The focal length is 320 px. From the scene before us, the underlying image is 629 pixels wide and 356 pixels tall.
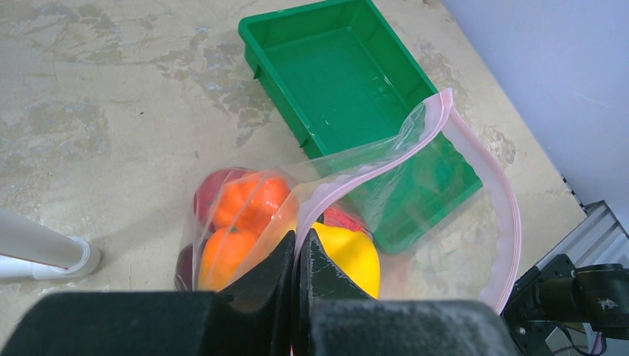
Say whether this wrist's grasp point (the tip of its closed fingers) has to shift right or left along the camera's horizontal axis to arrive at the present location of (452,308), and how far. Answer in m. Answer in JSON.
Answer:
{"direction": "right", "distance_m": 0.022}

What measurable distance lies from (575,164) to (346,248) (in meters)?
0.700

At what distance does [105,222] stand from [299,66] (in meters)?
0.346

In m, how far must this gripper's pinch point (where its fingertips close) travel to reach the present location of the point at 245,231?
0.134

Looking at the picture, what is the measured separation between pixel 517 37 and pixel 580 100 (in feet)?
0.591

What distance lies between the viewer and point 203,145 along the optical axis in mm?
412

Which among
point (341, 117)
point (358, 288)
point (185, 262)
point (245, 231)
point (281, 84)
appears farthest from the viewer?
point (341, 117)

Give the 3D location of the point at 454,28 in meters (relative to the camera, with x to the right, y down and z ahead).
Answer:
(0.298, -0.337, 0.699)

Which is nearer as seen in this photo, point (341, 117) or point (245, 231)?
point (245, 231)

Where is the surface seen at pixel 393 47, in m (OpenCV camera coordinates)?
(0.123, -0.222, 0.526)

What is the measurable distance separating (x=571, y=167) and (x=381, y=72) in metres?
0.467

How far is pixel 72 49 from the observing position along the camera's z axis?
39.9cm

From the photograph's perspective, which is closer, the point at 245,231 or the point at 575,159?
the point at 245,231

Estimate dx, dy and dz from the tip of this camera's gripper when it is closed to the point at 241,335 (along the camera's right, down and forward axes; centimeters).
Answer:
(-0.2, -0.4, -10.6)

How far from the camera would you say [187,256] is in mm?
360

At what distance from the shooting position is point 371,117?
20.51 inches

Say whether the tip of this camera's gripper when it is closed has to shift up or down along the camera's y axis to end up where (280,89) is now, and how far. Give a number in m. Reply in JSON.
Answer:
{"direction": "up", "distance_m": 0.141}

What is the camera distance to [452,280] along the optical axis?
466 millimetres

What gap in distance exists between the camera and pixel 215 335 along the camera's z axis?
0.032 m

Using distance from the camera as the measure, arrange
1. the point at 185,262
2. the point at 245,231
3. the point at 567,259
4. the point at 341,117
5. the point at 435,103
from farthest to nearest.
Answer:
the point at 567,259 → the point at 341,117 → the point at 185,262 → the point at 245,231 → the point at 435,103

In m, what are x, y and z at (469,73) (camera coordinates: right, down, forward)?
(0.310, -0.222, 0.657)

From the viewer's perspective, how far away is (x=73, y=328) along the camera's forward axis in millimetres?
30

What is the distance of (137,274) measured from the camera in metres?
0.337

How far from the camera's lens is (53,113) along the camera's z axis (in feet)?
1.197

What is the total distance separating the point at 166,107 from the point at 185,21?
15.2cm

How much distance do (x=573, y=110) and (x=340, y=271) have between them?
2.472 ft
